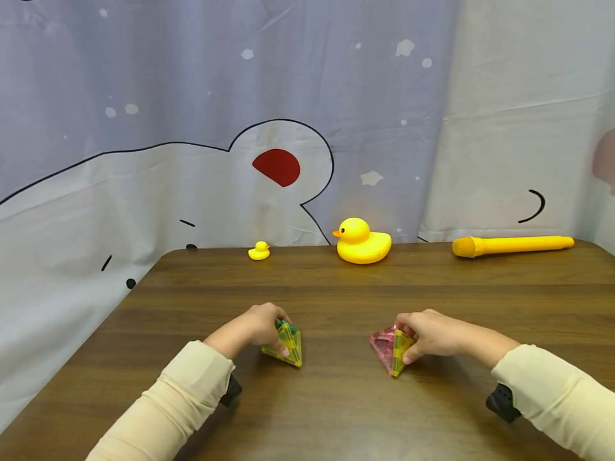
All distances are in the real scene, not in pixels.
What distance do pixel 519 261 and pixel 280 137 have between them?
1.885ft

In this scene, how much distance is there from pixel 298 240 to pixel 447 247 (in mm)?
350

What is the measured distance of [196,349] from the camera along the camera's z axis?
14.42 inches

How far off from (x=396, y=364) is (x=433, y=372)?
56mm

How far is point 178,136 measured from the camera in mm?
658

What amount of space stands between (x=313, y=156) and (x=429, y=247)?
0.357m

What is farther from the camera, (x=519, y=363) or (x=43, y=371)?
(x=43, y=371)

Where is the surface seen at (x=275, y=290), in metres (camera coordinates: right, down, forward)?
(-0.067, 0.138, 0.647)

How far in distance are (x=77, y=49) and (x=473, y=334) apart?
0.806 meters

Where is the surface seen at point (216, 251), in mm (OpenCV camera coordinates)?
(-247, 63, 840)

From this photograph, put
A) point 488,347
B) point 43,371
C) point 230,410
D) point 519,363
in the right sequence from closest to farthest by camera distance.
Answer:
point 519,363 → point 488,347 → point 230,410 → point 43,371

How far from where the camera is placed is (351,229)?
2.271ft

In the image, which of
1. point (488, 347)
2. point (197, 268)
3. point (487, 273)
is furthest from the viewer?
point (197, 268)

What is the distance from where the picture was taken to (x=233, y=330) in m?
0.395

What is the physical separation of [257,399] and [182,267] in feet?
1.429

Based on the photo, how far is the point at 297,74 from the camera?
1.943 feet

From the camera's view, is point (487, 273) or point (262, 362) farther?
point (487, 273)

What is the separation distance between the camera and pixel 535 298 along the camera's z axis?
1.887 ft

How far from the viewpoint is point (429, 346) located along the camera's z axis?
0.410m

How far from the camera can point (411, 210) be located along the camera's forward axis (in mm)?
734

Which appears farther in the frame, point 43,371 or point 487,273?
point 487,273

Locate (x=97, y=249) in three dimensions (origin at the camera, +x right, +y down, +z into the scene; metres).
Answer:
(-0.455, 0.044, 0.654)

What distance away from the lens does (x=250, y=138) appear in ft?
2.181
